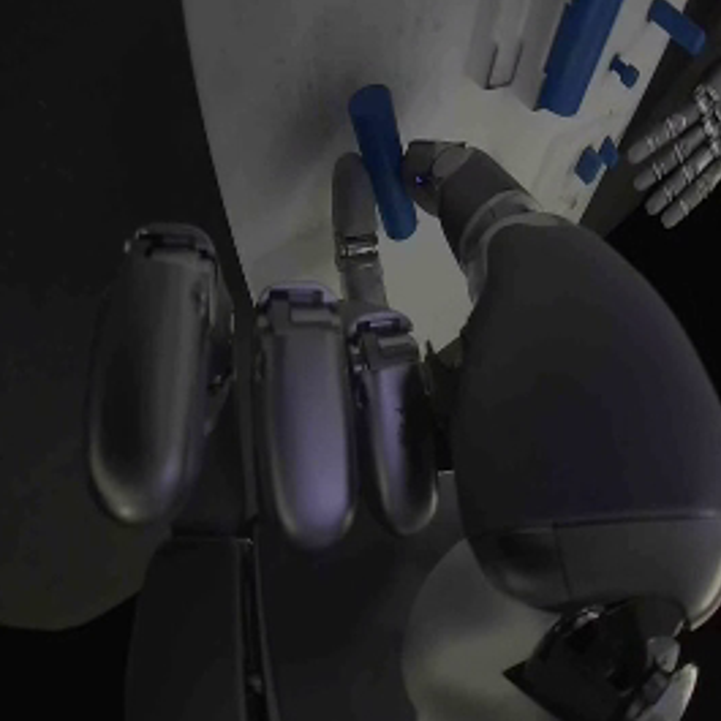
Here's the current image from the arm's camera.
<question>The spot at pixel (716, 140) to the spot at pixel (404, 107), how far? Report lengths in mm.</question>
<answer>378 mm.</answer>
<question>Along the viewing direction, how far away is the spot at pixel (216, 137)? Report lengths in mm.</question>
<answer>108 mm.</answer>
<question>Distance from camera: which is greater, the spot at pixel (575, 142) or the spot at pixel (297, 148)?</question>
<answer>The spot at pixel (575, 142).</answer>
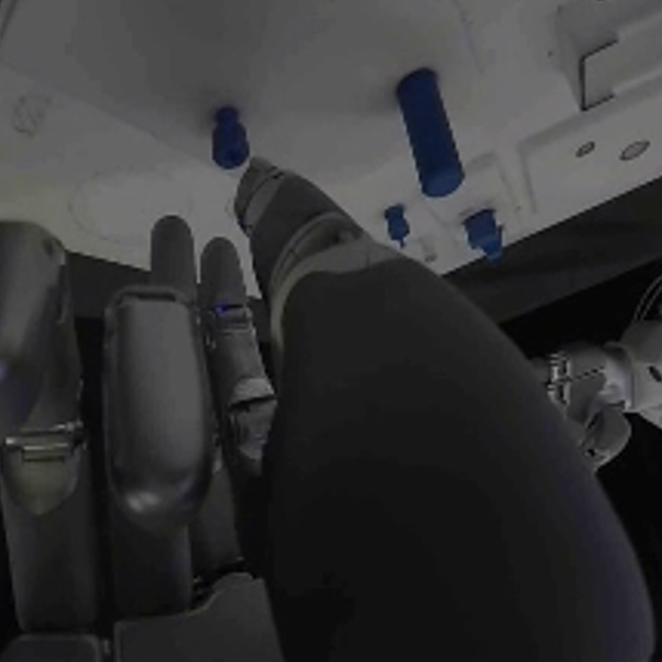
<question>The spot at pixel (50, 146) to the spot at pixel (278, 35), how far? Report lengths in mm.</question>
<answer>98 mm.</answer>
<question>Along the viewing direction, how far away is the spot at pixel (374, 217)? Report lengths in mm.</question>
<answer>264 mm.</answer>
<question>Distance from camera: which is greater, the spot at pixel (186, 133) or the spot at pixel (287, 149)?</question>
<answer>The spot at pixel (287, 149).</answer>
